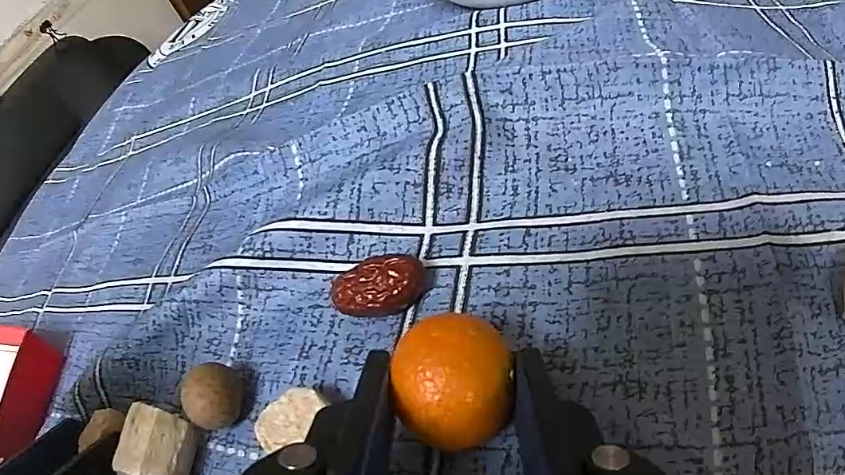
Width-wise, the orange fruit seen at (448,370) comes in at 2.5cm.
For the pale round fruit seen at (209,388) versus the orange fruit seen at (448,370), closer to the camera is the orange fruit.
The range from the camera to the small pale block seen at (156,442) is 11.9cm.
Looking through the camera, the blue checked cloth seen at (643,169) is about 14.5cm away.
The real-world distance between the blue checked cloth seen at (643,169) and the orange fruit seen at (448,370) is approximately 9.2cm.
